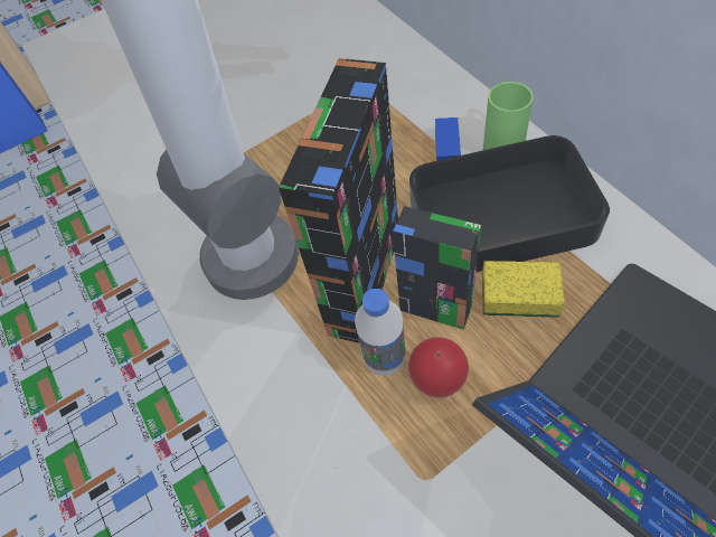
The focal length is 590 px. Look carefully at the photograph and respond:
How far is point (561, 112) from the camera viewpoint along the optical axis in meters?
1.289

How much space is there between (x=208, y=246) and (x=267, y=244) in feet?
0.332

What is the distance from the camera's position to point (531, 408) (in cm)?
61.5

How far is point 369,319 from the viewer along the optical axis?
2.201ft

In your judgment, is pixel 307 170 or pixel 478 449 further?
pixel 478 449

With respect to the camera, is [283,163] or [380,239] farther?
[283,163]

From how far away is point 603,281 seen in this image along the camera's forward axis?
31.90 inches

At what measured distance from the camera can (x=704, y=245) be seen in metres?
1.132

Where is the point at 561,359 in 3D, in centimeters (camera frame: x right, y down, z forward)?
(25.7, 11.6, 74.2)

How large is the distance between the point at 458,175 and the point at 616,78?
431 millimetres

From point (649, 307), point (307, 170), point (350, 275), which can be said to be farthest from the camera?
point (649, 307)

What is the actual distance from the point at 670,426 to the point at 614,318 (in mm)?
148

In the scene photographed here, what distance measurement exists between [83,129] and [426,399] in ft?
2.704

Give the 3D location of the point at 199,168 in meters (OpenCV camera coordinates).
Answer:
(-0.181, -0.114, 0.669)

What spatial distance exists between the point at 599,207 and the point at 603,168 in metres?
0.485

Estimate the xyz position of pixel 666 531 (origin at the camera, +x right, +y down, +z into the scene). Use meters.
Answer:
(0.261, 0.223, 0.497)

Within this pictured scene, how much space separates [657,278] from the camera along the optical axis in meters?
0.791

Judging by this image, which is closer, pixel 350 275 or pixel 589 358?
pixel 350 275

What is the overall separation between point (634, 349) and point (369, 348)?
0.336m

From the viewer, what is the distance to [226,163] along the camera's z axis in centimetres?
68.1

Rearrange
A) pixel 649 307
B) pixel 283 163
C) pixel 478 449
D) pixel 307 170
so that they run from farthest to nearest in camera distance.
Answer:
pixel 283 163
pixel 649 307
pixel 478 449
pixel 307 170

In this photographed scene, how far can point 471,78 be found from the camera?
3.494 ft

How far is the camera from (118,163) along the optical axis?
104.2 centimetres
